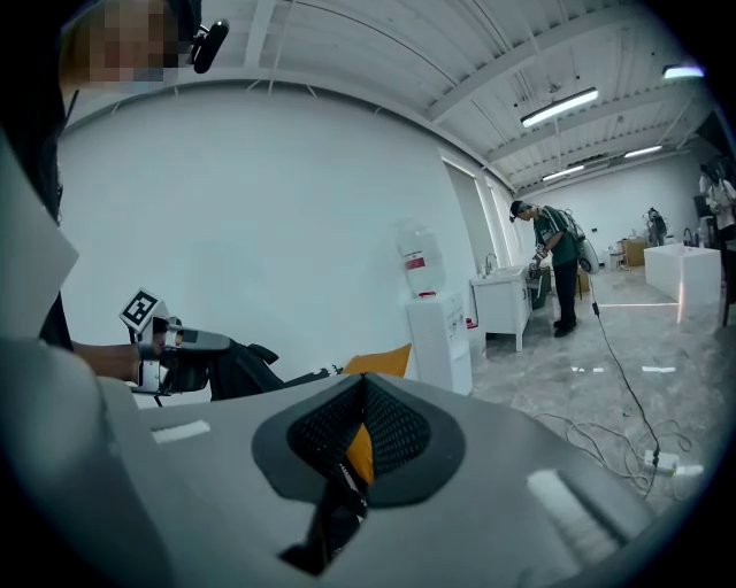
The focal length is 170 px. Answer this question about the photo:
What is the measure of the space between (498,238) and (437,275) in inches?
103.69

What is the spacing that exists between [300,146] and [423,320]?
4.630 feet

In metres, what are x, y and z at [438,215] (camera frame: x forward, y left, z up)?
(1.537, -0.696, 0.740)

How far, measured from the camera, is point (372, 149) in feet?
3.967

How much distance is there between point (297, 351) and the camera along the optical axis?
81.6 cm

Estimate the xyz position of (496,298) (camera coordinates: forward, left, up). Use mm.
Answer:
(1510, -1296, -65)

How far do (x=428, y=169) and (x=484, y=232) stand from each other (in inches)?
60.29

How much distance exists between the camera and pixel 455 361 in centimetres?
100.5

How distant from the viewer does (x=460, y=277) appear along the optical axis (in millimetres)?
1605

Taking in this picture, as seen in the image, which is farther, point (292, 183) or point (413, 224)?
point (413, 224)

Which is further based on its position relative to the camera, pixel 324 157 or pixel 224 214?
pixel 324 157

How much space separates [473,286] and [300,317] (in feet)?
5.655

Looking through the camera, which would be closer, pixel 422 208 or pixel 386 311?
pixel 386 311

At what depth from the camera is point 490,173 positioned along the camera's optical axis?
2.765 meters

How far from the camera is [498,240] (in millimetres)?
2634

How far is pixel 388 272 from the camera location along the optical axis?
1151 millimetres

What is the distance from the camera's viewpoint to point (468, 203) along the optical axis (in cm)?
222.9

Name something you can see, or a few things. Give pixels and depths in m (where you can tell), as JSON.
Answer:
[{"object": "backpack", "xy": [236, 371], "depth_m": 0.213}, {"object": "water dispenser", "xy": [437, 334]}]
